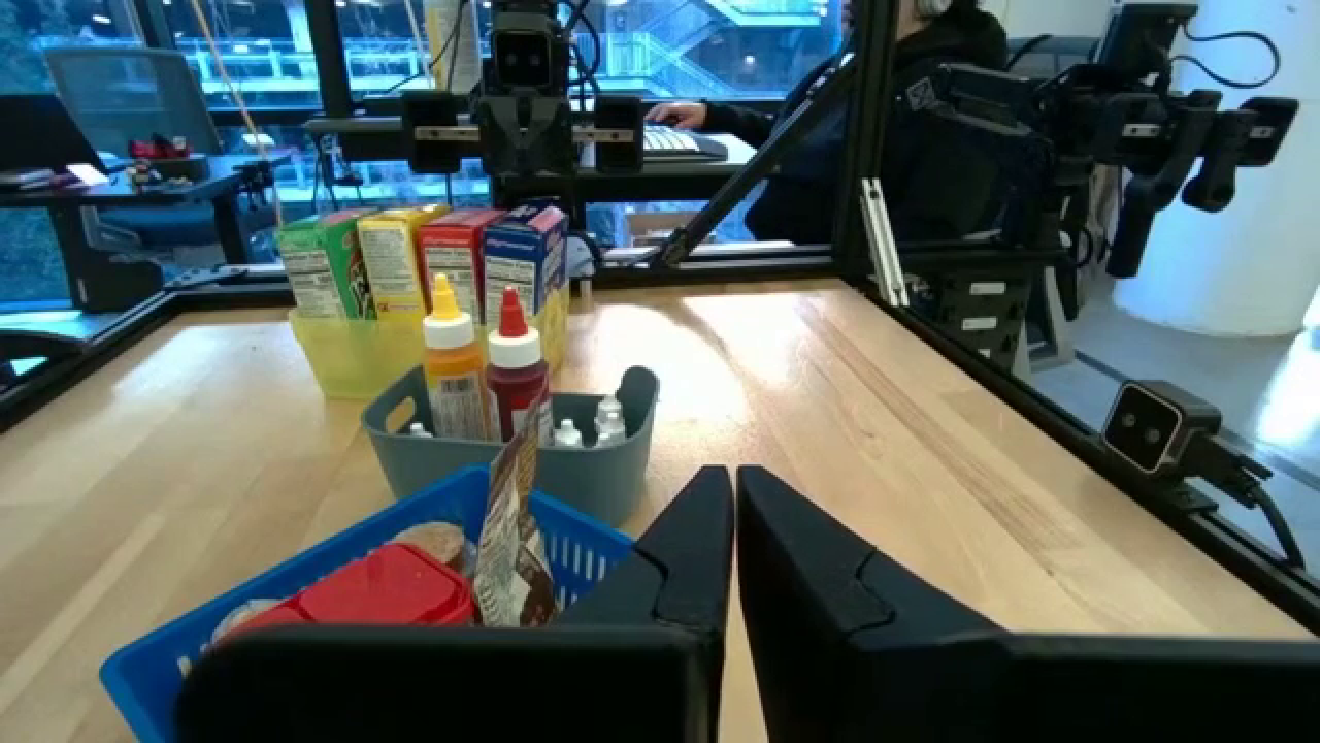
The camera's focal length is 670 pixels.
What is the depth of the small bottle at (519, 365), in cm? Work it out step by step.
Real size ≈ 3.1 cm
Endpoints: (488, 368), (548, 364)
Size in pixels = √((548 − 488)² + (368 − 364)²) = 60 px
Depth = focal length × real size ÷ size in pixels = 670 × 3.1 ÷ 60 = 34.6 cm
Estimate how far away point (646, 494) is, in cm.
39.4
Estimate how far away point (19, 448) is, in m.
0.440
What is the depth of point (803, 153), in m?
0.828
